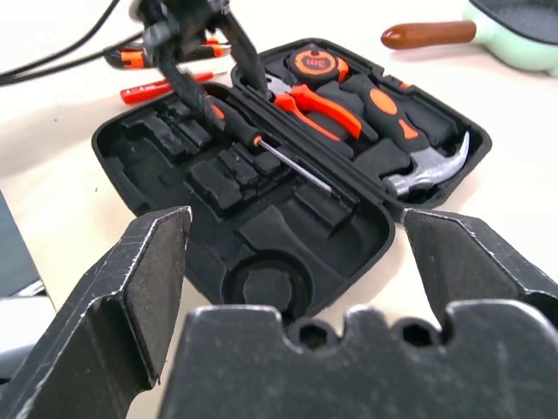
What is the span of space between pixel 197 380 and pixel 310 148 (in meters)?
0.272

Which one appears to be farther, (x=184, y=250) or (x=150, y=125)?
(x=150, y=125)

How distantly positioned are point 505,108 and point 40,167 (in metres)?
0.482

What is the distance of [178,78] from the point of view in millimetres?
294

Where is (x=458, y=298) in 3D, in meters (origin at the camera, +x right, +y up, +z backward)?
(0.040, -0.020, -0.076)

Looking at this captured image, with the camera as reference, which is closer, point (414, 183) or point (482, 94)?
point (414, 183)

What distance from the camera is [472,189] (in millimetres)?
311

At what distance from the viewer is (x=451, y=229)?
7.9 centimetres

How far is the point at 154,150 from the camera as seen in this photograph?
0.314m

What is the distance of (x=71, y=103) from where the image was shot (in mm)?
370

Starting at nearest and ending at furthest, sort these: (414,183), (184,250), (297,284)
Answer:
(184,250)
(297,284)
(414,183)

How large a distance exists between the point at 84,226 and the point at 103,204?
24 millimetres

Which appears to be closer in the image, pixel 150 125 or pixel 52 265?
pixel 52 265

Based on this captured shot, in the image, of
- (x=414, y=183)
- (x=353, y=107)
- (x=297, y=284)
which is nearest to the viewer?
(x=297, y=284)

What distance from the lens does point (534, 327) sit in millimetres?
47

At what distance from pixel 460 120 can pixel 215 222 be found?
0.247 m

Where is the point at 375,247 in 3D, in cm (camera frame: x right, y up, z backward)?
(7.2, -3.0, -25.2)

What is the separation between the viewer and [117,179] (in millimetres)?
270

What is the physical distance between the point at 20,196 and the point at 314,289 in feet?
0.844

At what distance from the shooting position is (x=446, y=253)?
0.265 feet

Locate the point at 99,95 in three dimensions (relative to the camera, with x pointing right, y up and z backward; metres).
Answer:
(-0.193, 0.121, -0.380)

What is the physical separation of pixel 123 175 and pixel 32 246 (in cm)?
8.6

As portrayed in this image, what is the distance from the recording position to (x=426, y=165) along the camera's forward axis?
296 millimetres
